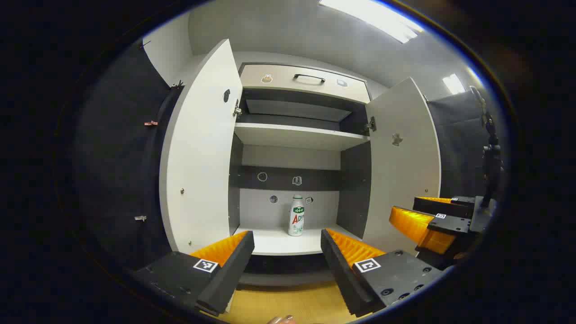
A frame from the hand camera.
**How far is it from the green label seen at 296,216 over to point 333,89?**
~57.6 cm

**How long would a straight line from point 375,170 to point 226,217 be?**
Just about 49.6 cm.

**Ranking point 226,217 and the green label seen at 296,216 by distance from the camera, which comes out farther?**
The green label seen at 296,216 is the farther one.

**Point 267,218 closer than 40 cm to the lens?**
No.

